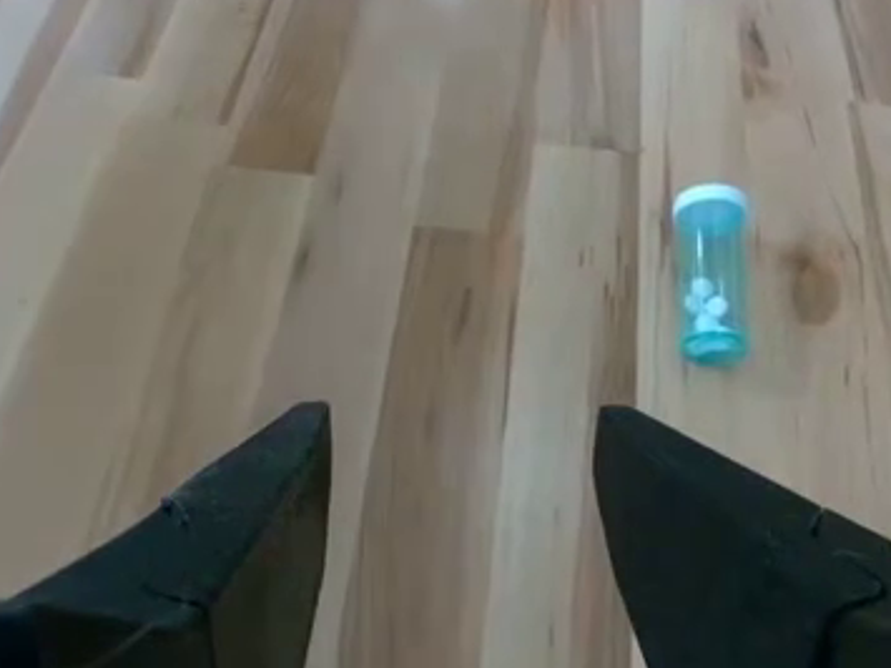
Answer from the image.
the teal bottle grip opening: 2.3 cm
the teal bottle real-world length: 6.6 cm
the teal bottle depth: 29.5 cm
